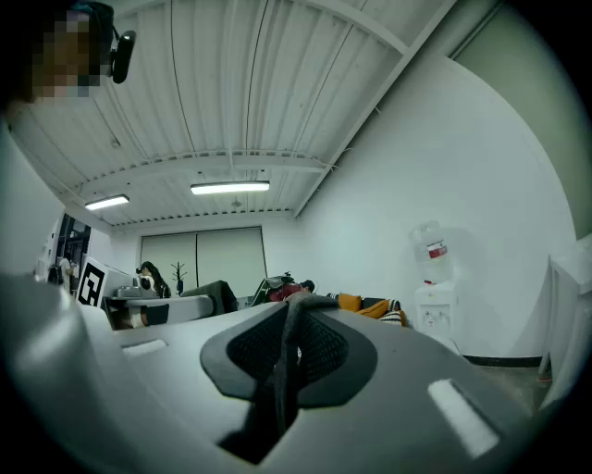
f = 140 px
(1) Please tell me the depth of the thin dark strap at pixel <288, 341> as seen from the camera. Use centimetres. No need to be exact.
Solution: 9 cm
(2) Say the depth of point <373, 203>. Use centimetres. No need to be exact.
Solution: 157 cm
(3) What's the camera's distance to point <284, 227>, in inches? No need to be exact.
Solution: 149 in
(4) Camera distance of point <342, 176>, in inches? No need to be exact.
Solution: 81 in
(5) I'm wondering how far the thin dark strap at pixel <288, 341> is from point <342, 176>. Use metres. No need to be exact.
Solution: 2.34 m
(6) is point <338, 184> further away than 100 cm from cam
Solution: yep
